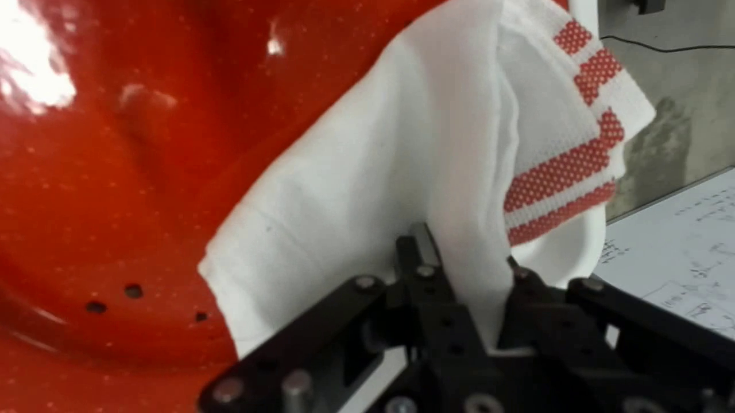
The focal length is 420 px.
**Question:** Find the real distance, not the image one, between pixel x=379, y=355 and pixel x=470, y=209.
**Answer:** About 53 millimeters.

**Question:** what is distance of pixel x=379, y=355 to the camera
**Answer:** About 122 millimeters.

**Question:** Could you estimate how far the white cloth at x=356, y=189 is from the camera?
**Answer:** About 153 millimeters.

